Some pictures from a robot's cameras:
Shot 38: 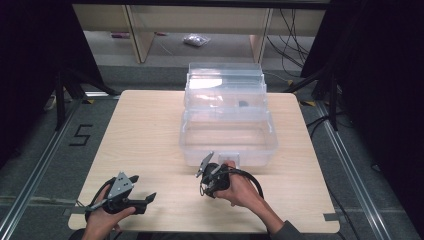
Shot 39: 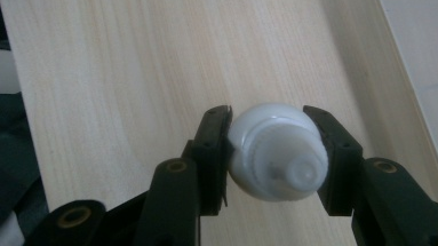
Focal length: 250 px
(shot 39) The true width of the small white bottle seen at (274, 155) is 1.1 inches.
